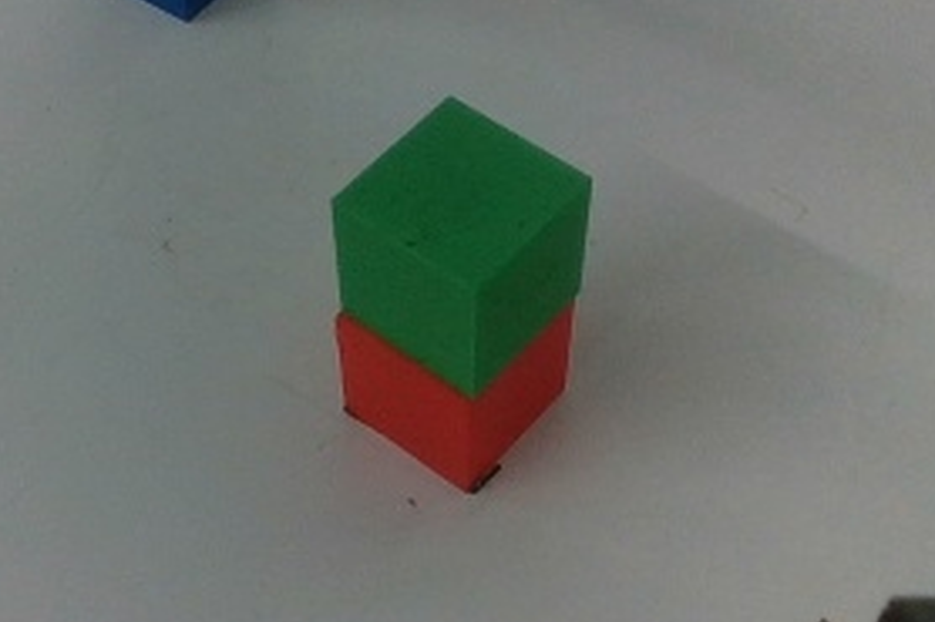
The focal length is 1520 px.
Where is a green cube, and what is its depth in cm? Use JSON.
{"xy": [462, 210], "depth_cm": 39.7}
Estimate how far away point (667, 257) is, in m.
0.512
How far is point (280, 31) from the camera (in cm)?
58.7
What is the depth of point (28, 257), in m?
0.533
